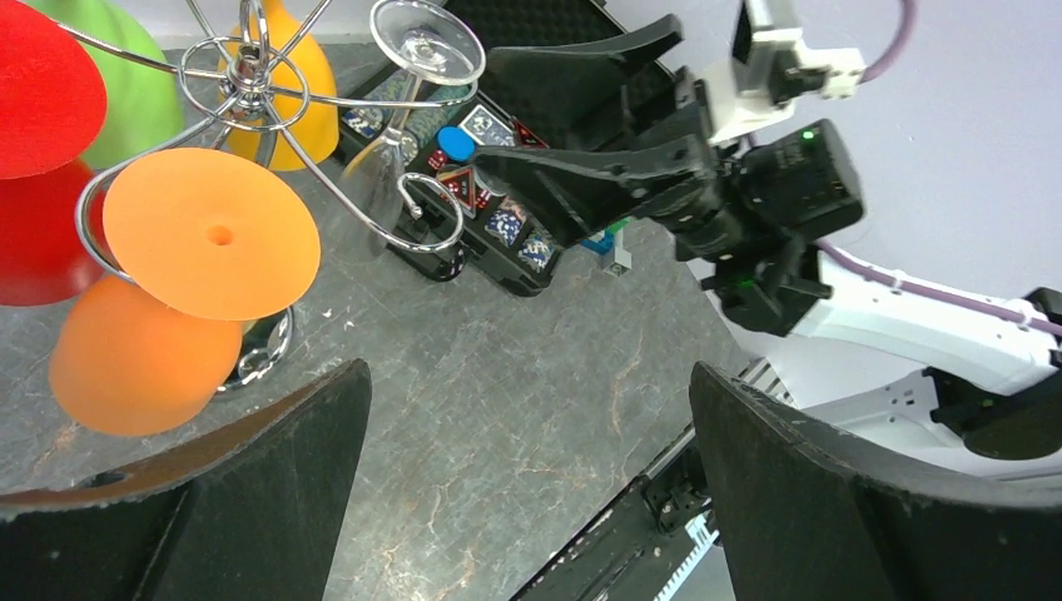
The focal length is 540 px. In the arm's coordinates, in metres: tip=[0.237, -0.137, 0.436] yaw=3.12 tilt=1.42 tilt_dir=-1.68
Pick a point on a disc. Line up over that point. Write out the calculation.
Disc: pixel (208, 222)
Going straight down, the gripper lands at: (295, 531)
Gap right in the picture ≈ -0.097 m
Gap up in the picture ≈ 0.074 m
Picture right, in the arm's axes = (cos(yaw), sin(yaw)) = (cos(3.12), sin(3.12)) = (-1.000, 0.022)
Picture up, in the arm's axes = (-sin(yaw), cos(yaw)) = (-0.022, -1.000)
Move = gap right * picture right + gap up * picture up = -0.097 * (-1.000, 0.022) + 0.074 * (-0.022, -1.000) = (0.095, -0.076) m
Target = tip + move = (0.237, -0.137) + (0.095, -0.076) = (0.332, -0.213) m
Length of the move = sqrt(0.095^2 + (-0.076)^2) = 0.122 m
Lined up before the move (within 0.02 m)? 0.122 >= 0.02, so no
